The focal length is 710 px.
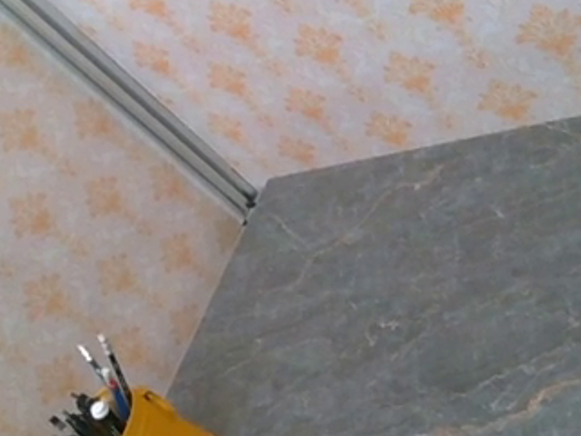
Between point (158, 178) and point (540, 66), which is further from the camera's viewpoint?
point (158, 178)

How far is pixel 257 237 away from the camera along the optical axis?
0.880 metres

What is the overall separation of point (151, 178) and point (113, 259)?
0.120 meters

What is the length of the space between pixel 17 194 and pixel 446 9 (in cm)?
50.0

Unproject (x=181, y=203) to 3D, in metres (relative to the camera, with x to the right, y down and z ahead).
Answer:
(-0.144, -0.018, 0.945)

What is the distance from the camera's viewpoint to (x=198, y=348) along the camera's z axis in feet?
2.695

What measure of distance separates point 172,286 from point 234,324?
0.153 metres

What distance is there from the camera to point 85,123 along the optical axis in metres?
0.863

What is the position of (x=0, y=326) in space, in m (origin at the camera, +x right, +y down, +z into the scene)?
(-0.315, 0.119, 0.766)

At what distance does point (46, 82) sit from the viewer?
2.728ft

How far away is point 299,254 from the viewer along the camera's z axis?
31.53 inches

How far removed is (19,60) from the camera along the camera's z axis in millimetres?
812

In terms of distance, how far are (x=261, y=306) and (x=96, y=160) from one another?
27.6cm

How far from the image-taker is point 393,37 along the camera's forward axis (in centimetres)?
65.4

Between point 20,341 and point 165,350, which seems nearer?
point 20,341

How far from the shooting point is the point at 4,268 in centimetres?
77.6

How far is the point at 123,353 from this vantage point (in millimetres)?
863

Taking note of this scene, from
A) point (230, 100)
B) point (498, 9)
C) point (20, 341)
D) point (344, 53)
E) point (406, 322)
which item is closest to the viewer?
point (498, 9)

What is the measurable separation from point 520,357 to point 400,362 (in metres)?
0.110

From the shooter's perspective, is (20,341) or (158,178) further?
(158,178)

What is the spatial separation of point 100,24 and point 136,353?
15.50 inches

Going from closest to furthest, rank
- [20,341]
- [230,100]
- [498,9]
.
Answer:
[498,9]
[20,341]
[230,100]

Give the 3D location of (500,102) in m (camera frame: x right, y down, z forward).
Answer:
(0.197, -0.108, 0.668)
